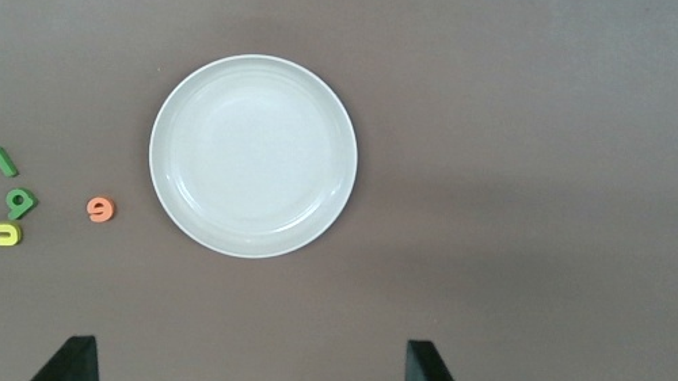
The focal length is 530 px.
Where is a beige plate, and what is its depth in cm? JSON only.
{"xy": [254, 155], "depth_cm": 52.2}
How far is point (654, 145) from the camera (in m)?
0.53
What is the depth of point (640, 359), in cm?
57.1
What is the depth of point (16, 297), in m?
0.56
